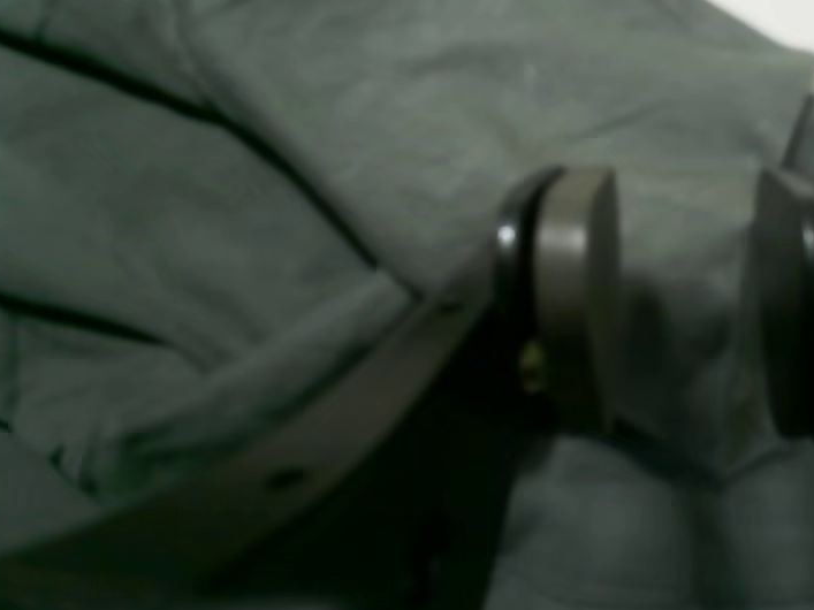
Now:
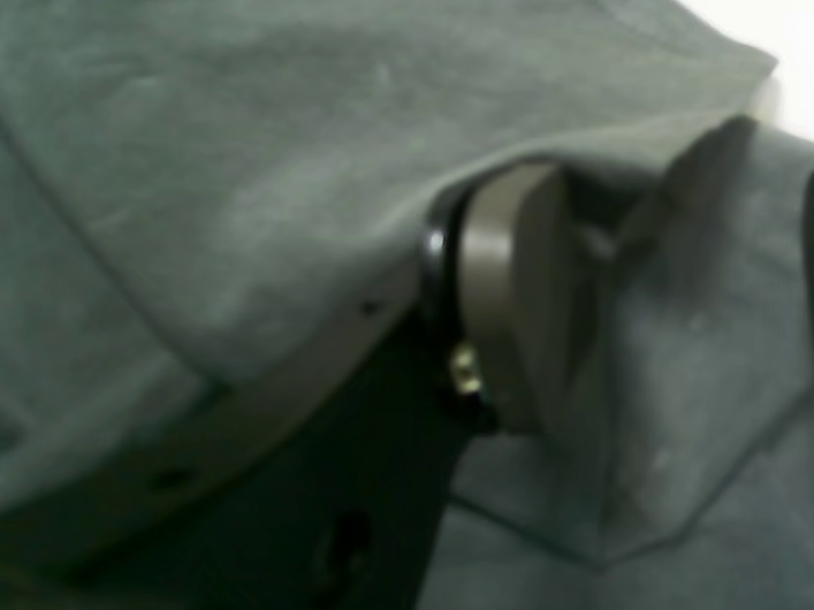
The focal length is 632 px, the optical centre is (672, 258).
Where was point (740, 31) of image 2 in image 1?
[795, 38]
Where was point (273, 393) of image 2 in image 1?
on the gripper
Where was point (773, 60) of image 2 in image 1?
out of view
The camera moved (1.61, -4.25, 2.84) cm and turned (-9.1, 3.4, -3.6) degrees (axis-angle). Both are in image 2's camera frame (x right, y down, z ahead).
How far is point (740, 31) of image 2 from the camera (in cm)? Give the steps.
Same point in image 1: (795, 38)
Lens distortion: small
Corrected for the turn = (795, 38) rotated by (9.1, -3.4, 3.6) degrees = (781, -71)
Parallax in y = -71 - 31 = -102 px
Pixels from centre = -71 - 258 = -329 px
Depth = (focal length * move down - pixels from centre * move ahead) / parallax = (632 * (-4.25) - (-329) * 2.84) / (-102) = (-2686 - (-934.36)) / (-102) = -1751.64 / (-102) = 17.2 cm
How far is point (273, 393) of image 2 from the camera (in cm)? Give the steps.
Same point in image 1: it moves with the camera, so can't triangulate
Estimated depth ≈ 6.5 cm
